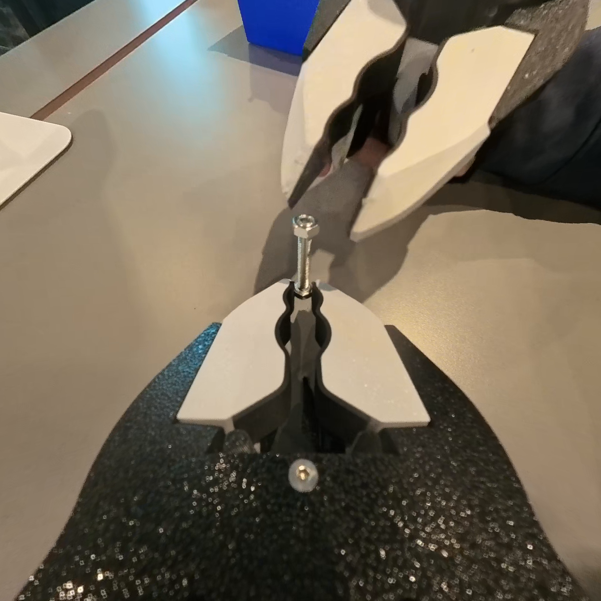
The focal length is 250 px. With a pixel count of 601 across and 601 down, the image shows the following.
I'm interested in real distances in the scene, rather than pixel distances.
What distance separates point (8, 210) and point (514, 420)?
40.4 cm

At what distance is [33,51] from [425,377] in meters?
0.61

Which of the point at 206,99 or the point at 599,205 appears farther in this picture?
the point at 206,99

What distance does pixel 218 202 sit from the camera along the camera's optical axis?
0.21 meters

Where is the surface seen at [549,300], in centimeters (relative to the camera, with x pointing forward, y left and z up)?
(16.3, -16.0, 0.0)

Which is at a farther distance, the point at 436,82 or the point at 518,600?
the point at 436,82

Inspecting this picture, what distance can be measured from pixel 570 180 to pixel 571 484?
196 mm

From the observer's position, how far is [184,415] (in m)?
0.06

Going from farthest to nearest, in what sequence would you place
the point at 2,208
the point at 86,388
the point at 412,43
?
the point at 2,208
the point at 86,388
the point at 412,43

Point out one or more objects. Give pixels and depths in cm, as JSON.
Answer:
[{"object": "silver bolt", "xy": [303, 260], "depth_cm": 11.1}, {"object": "grey table", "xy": [130, 195], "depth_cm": 22.1}, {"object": "white board", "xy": [26, 156], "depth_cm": 24.4}]

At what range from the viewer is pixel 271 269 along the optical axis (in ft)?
0.60

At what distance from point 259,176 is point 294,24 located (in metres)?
0.21

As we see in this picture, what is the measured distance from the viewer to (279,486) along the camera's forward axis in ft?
0.16

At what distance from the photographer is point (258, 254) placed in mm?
189

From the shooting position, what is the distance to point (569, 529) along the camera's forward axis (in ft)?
0.38

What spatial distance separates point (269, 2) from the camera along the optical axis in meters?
0.28

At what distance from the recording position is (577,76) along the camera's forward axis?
0.15m

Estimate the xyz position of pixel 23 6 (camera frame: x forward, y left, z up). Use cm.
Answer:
(59.4, 65.1, 69.3)
